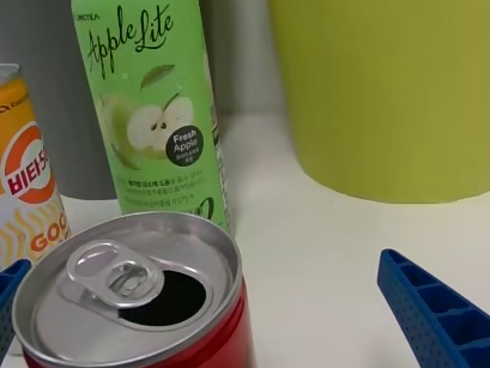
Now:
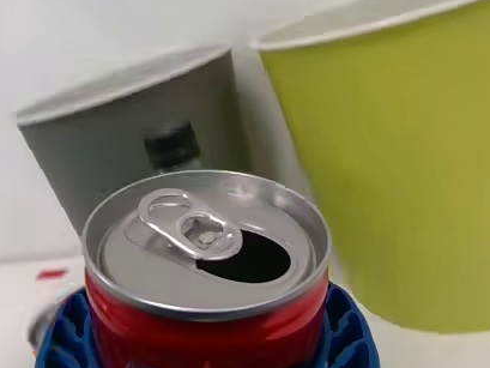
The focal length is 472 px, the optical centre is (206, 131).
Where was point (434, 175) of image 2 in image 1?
[429, 9]
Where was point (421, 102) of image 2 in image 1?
out of view
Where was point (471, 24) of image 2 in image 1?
out of view
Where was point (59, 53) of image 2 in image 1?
out of view
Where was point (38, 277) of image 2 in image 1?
out of view
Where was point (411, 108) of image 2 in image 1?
out of view
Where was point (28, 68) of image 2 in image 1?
out of view
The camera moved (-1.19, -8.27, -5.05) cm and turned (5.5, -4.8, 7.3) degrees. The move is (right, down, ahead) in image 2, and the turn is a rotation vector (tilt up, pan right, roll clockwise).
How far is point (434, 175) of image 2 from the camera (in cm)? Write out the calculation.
In image 1: (429, 9)
Lens distortion: small
Without the rotation = (429, 9) rotated by (-5.5, 4.8, -7.3) degrees = (458, 22)
Parallax in y = 22 − 175 = -153 px
Pixels from centre = 22 − 131 = -109 px
Depth = (focal length × move down − pixels from centre × move ahead) ÷ parallax = (472 × (-8.27) − (-109) × (-5.05)) ÷ (-153) = (-3903.44 − 550.45) ÷ (-153) = -4453.89 ÷ (-153) = 29.1 cm
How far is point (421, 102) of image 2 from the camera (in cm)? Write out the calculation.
In image 1: out of view, so can't triangulate
Estimated depth ≈ 26.8 cm
